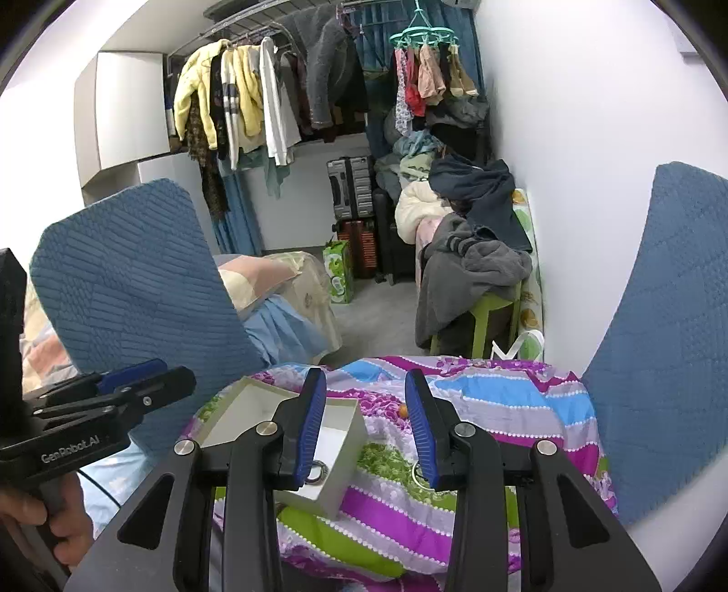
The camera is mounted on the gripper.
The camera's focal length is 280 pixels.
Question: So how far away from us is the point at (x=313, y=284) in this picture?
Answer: 100.8 cm

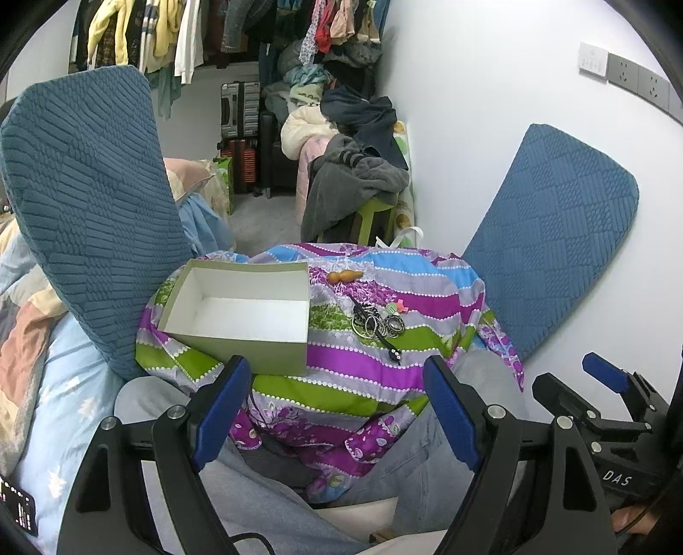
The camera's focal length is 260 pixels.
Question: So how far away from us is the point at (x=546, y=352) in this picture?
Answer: 46.9 cm

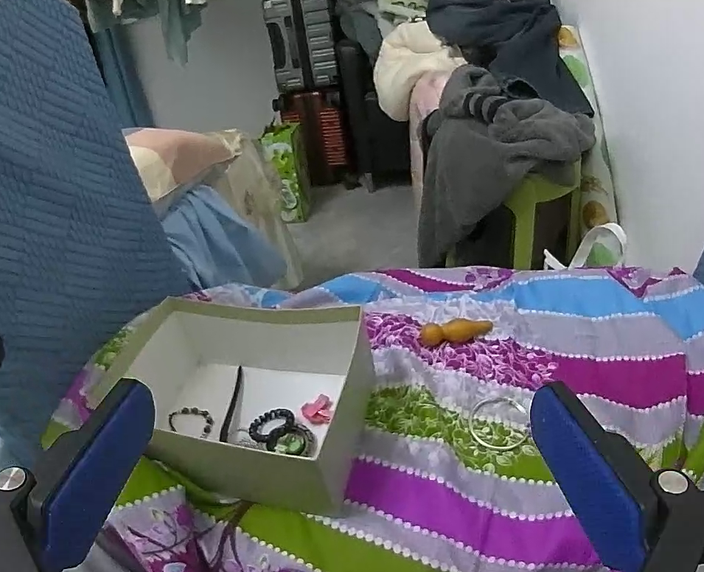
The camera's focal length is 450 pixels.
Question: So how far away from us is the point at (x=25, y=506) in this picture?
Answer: 6.2 cm

